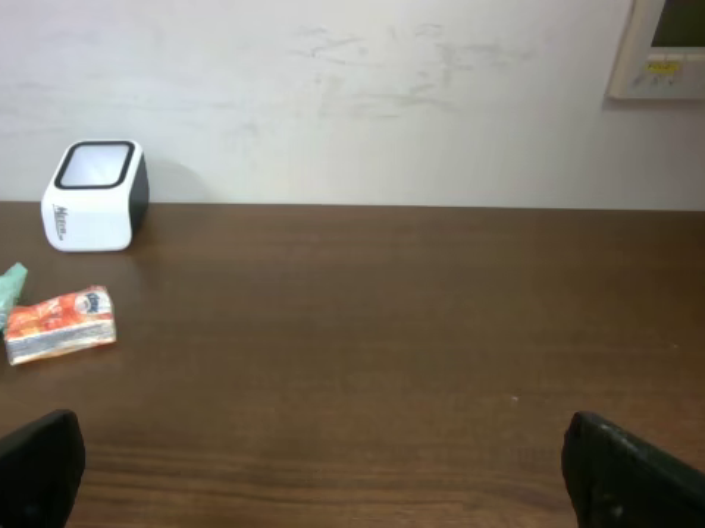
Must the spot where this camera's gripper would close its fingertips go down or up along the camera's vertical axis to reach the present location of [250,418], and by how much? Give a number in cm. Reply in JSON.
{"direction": "down", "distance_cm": 6.8}

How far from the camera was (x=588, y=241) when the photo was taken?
0.57 metres

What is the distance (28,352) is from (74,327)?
3.8 centimetres

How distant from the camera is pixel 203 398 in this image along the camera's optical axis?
0.32 m

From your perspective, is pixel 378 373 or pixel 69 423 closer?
pixel 69 423

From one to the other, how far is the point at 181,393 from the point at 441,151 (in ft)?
1.41

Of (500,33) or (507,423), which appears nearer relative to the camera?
(507,423)

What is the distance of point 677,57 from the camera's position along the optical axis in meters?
0.56

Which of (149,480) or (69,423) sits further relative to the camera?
(149,480)

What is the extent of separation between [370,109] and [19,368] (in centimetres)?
44.7

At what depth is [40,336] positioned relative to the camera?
13.14 inches

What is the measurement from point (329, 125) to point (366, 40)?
4.08 inches

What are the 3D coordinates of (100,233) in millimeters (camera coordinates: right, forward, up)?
(-265, 482, 32)

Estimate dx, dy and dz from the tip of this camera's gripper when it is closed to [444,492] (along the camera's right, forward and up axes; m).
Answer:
(0.059, 0.179, -0.095)

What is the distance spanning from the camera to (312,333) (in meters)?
0.39

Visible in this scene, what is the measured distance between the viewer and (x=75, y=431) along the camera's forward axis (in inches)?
3.58

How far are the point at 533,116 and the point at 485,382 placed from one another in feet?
1.23

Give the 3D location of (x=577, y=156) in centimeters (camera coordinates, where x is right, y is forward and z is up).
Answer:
(28.2, 61.9, 13.6)

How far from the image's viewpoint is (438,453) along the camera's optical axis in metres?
0.30

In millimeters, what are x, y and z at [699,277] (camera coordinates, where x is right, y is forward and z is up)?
(351, 506, -14)

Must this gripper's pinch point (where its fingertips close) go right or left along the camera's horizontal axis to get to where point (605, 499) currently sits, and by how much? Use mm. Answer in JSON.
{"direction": "right", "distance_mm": 51}

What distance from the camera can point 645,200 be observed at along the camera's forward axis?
2.150 feet

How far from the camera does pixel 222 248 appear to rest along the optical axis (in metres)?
0.52

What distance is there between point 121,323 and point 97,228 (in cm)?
14.4

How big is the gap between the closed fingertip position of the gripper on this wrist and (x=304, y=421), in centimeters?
22.9

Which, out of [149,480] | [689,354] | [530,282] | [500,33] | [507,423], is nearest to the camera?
[149,480]

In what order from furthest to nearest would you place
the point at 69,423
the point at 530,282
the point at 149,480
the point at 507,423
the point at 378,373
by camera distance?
1. the point at 530,282
2. the point at 378,373
3. the point at 507,423
4. the point at 149,480
5. the point at 69,423
